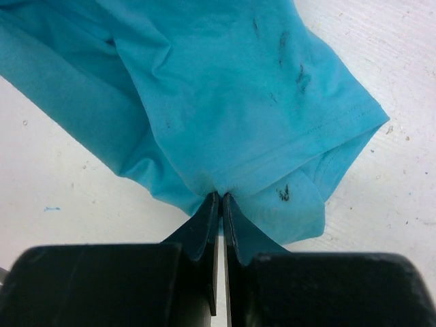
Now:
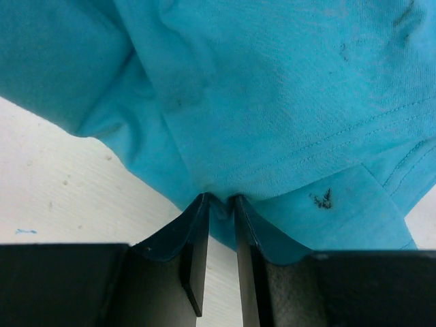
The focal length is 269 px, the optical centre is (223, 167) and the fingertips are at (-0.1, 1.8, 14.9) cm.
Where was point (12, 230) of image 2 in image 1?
[42, 208]
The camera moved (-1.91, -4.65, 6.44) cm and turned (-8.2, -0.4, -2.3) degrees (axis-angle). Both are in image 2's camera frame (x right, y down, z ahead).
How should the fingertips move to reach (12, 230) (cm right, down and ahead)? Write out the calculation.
Match in image 1: (42, 208)
Lens distortion: small
Without the rotation = (42, 208) rotated by (8.2, 0.4, 2.3) degrees = (46, 162)
Shift in y = 162 - 230 = -68 px
Pixels from centre = 162 - 167 = -5 px
Depth = (focal length * move down - pixels from centre * move ahead) / shift = (269 * (-4.65) - (-5) * 6.44) / (-68) = (-1250.85 - (-32.2)) / (-68) = -1218.65 / (-68) = 17.9 cm
Right of the camera ≈ -14.3 cm
Down from the camera ≈ 4.2 cm
Offset = (right, down, depth) - fingertips = (-14.3, 4.2, 17.9) - (-0.1, 1.8, 14.9) = (-14.2, 2.4, 3.0) cm
If I closed now, would that point be between the fingertips? no
